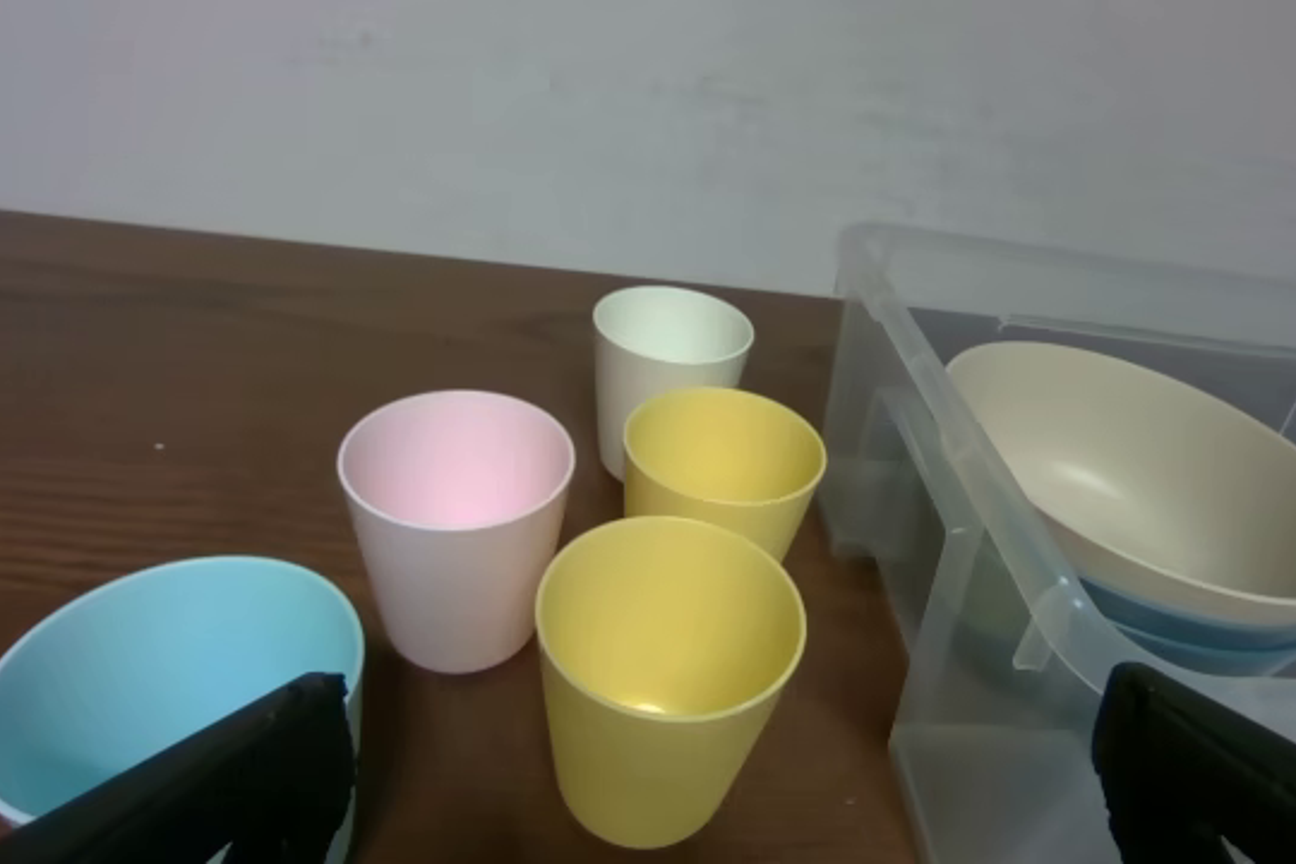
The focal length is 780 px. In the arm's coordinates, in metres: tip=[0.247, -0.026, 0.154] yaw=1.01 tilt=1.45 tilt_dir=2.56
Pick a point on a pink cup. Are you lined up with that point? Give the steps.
Pink cup: pixel (454, 459)
Where the gripper would land if it went straight down: below the picture
Gap right in the picture ≈ -0.078 m
Gap up in the picture ≈ 0.180 m
Picture right, in the arm's axes = (cos(yaw), sin(yaw)) = (cos(1.01), sin(1.01)) = (0.532, 0.847)
Picture up, in the arm's axes = (-sin(yaw), cos(yaw)) = (-0.847, 0.532)
Move = gap right × picture right + gap up × picture up = -0.078 × (0.532, 0.847) + 0.180 × (-0.847, 0.532) = (-0.194, 0.030) m
Target = tip + move = (0.247, -0.026) + (-0.194, 0.030) = (0.053, 0.004) m
Distance to move = √((-0.194)² + 0.030²) = 0.196 m
Lined up (within 0.02 m)? 0.196 ≥ 0.02, so no
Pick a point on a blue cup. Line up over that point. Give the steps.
Blue cup: pixel (193, 634)
Where the gripper would land if it went straight down: below the picture
Gap right in the picture ≈ -0.122 m
Gap up in the picture ≈ 0.083 m
Picture right, in the arm's axes = (cos(yaw), sin(yaw)) = (cos(1.01), sin(1.01)) = (0.532, 0.847)
Picture up, in the arm's axes = (-sin(yaw), cos(yaw)) = (-0.847, 0.532)
Move = gap right × picture right + gap up × picture up = -0.122 × (0.532, 0.847) + 0.083 × (-0.847, 0.532) = (-0.135, -0.059) m
Target = tip + move = (0.247, -0.026) + (-0.135, -0.059) = (0.112, -0.085) m
Distance to move = √((-0.135)² + (-0.059)²) = 0.147 m
Lined up already (within 0.02 m)? 0.147 ≥ 0.02, so no
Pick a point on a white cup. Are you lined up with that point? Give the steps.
White cup: pixel (673, 334)
Where the gripper would land if it went straight down: below the picture
Gap right in the picture ≈ -0.001 m
Gap up in the picture ≈ 0.292 m
Picture right, in the arm's axes = (cos(yaw), sin(yaw)) = (cos(1.01), sin(1.01)) = (0.532, 0.847)
Picture up, in the arm's axes = (-sin(yaw), cos(yaw)) = (-0.847, 0.532)
Move = gap right × picture right + gap up × picture up = -0.001 × (0.532, 0.847) + 0.292 × (-0.847, 0.532) = (-0.248, 0.154) m
Target = tip + move = (0.247, -0.026) + (-0.248, 0.154) = (-0.001, 0.128) m
Distance to move = √((-0.248)² + 0.154²) = 0.292 m
Lined up (within 0.02 m)? 0.292 ≥ 0.02, so no
